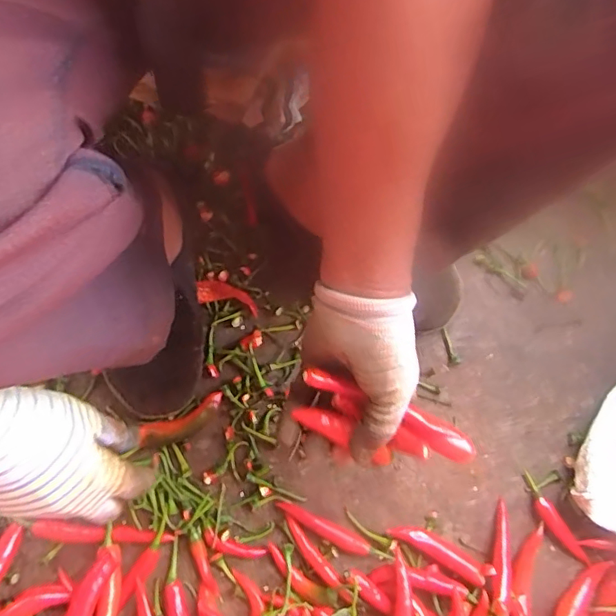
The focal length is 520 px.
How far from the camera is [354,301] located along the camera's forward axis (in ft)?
1.121

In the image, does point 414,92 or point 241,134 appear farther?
point 241,134

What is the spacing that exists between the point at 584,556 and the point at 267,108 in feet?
1.688

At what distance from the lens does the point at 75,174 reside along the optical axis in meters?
0.202

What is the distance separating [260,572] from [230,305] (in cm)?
25.8

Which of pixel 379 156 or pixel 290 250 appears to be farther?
pixel 290 250

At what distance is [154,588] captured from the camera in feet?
1.580

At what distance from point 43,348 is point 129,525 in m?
0.277

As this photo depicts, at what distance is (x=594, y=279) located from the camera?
21.87 inches

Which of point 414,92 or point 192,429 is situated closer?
point 414,92

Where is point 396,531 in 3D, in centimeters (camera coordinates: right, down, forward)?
(8.4, 21.2, 49.9)

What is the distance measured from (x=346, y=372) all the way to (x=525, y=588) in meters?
0.291

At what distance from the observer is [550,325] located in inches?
21.29

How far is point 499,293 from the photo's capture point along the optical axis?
55.4cm

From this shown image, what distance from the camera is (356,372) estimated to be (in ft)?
1.163

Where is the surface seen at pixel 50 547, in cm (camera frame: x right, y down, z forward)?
(-24.6, 22.8, 49.9)

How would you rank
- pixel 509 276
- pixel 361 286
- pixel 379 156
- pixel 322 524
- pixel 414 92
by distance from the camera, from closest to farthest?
1. pixel 414 92
2. pixel 379 156
3. pixel 361 286
4. pixel 322 524
5. pixel 509 276

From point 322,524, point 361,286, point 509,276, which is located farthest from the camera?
point 509,276

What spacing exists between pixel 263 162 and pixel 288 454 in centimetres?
29.6

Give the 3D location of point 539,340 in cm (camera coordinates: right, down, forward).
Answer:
(23.7, 3.3, 53.7)

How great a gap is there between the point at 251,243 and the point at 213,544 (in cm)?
29.7

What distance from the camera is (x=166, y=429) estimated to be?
0.500m

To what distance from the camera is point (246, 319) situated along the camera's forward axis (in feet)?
1.795
